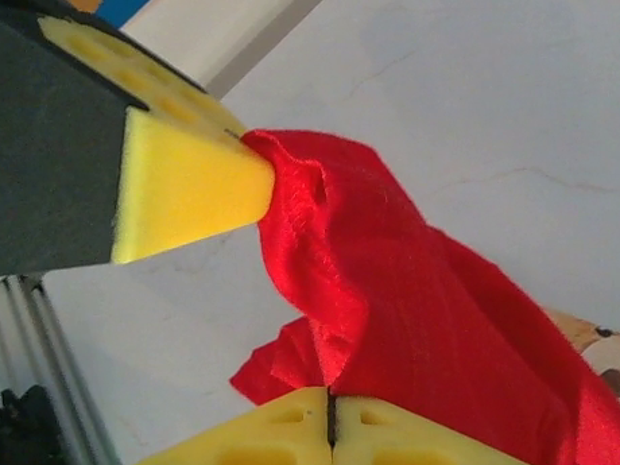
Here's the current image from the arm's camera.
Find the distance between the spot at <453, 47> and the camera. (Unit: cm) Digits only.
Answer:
53.6
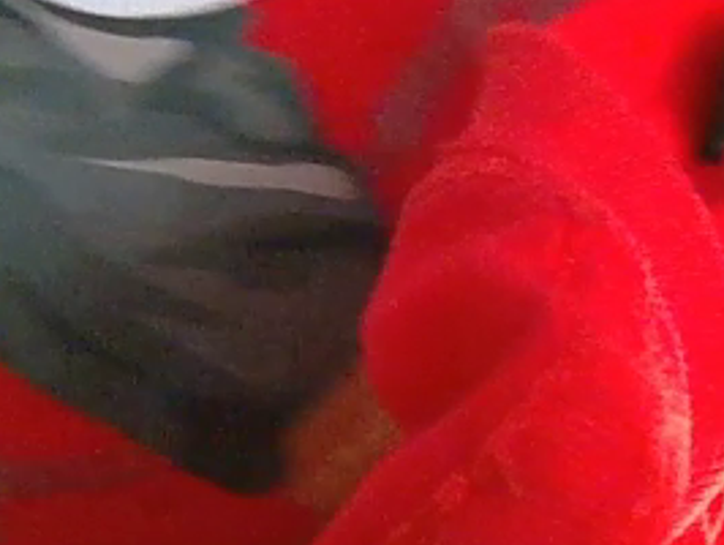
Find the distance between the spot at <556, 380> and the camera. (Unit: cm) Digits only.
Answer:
6.4
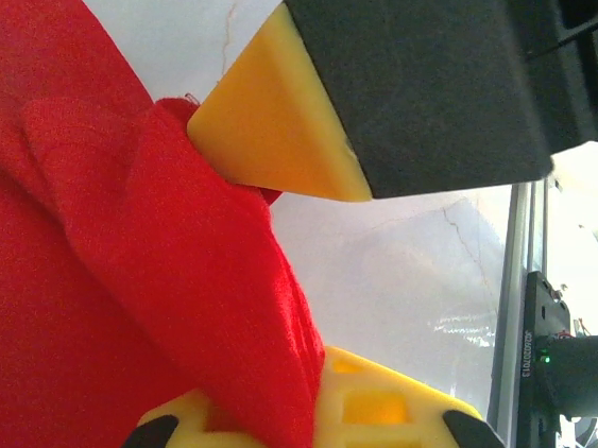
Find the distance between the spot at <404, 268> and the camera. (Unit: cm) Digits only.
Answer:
28.7
